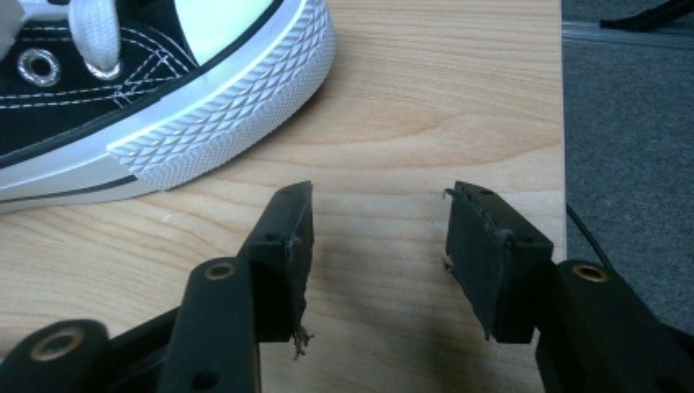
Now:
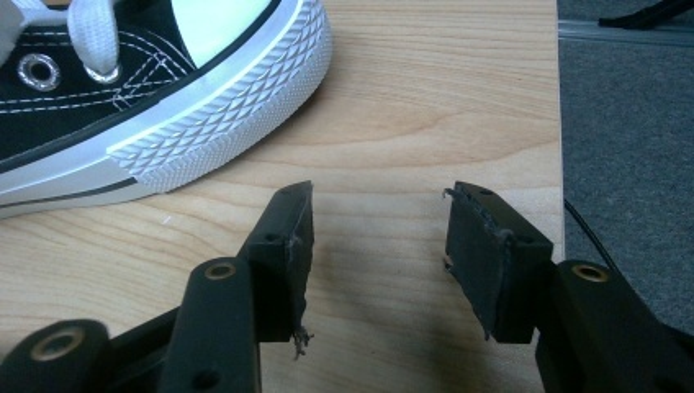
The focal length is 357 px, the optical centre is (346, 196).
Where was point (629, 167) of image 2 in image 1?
[628, 170]
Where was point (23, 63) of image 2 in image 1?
[23, 58]
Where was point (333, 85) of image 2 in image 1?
[335, 85]
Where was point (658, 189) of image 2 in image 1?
[657, 191]
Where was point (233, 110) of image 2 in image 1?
[235, 108]
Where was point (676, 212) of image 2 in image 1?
[674, 214]
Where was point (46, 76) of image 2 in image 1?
[46, 71]
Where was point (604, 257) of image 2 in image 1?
[602, 259]
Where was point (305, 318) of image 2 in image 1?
[304, 318]
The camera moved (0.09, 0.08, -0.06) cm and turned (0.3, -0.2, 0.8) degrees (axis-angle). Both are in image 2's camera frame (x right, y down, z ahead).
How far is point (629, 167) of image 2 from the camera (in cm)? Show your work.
Match in image 1: (628, 170)
Lens distortion: small
Corrected for the turn = (628, 170) rotated by (-0.3, 0.2, -0.8) degrees = (630, 168)
Shift in x = 630 − 629 = 1 px, too small to triangulate
Estimated depth ≈ 79.7 cm
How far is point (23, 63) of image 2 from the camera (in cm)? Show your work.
Match in image 1: (23, 58)
Lens distortion: small
Corrected for the turn = (23, 58) rotated by (-0.3, 0.2, -0.8) degrees = (24, 65)
Shift in y = 65 − 63 = 2 px, too small to triangulate
Estimated depth ≈ 9.9 cm
